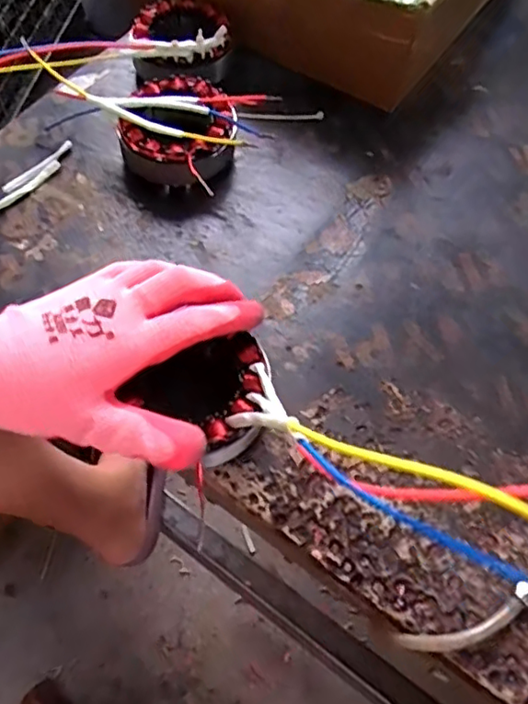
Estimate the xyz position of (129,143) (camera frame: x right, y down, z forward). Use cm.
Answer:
(-9.6, -14.9, 40.6)

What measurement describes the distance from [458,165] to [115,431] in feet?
1.109

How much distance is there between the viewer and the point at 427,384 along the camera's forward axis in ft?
1.237

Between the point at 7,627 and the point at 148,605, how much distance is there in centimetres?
19.4

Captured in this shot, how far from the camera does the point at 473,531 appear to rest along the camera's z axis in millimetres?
339

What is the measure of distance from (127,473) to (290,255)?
37.4 cm

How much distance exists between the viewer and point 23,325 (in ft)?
0.948

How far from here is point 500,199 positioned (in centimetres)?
45.0

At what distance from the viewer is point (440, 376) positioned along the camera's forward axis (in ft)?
1.250

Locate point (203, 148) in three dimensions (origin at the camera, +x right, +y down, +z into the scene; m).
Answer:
(-0.042, -0.144, 0.406)

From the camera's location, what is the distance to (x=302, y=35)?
45.6cm

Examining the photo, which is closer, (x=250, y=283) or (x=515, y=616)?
(x=515, y=616)

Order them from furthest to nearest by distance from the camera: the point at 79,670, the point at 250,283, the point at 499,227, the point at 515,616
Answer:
the point at 79,670, the point at 499,227, the point at 250,283, the point at 515,616

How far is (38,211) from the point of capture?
16.34 inches

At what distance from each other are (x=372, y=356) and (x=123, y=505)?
363 millimetres

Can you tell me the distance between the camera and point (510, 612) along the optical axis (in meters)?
0.313

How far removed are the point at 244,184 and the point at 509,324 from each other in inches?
8.11

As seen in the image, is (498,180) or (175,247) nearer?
(175,247)

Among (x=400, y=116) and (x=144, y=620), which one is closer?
(x=400, y=116)

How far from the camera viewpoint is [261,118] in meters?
0.465

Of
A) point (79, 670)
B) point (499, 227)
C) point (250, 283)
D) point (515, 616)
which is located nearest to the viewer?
point (515, 616)

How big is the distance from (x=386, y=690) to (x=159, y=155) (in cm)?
57.6

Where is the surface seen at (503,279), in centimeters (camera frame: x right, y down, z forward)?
(15.9, -5.0, 41.7)
